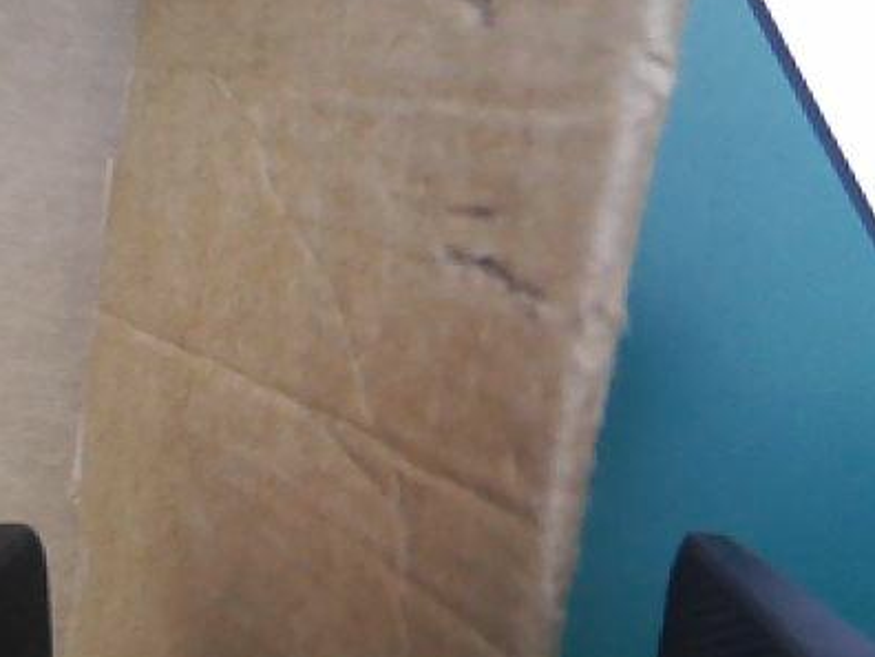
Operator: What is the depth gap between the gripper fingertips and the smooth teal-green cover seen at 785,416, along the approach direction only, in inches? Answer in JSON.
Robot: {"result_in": 3.0}
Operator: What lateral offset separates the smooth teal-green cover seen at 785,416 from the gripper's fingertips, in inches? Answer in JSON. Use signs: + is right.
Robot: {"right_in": 3.1}
